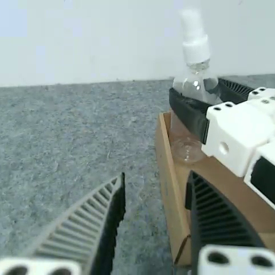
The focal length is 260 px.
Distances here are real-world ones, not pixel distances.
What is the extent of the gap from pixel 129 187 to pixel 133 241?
7.1 centimetres

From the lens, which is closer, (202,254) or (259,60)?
(202,254)

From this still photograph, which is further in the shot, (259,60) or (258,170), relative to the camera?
(259,60)

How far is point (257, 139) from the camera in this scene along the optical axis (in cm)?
17.1

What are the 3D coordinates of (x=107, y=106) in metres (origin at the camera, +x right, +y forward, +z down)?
(-0.052, 0.456, -0.055)

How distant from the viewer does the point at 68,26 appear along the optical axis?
47.1cm

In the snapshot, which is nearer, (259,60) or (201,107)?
(201,107)

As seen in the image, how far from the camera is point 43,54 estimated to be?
0.499m

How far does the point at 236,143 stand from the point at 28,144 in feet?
1.003

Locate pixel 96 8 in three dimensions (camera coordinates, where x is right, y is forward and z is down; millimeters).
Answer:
(-70, 457, -223)

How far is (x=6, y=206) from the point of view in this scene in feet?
0.999

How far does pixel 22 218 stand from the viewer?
29.2 centimetres

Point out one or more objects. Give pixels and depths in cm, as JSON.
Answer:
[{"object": "held bottle", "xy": [197, 80], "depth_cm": 26.0}, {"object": "box", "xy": [170, 172], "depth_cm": 25.5}]

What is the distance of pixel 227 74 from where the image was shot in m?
0.572

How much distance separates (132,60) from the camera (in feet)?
1.718

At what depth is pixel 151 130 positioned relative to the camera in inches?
15.97

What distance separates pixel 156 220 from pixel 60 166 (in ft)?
0.488

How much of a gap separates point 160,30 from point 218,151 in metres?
0.370
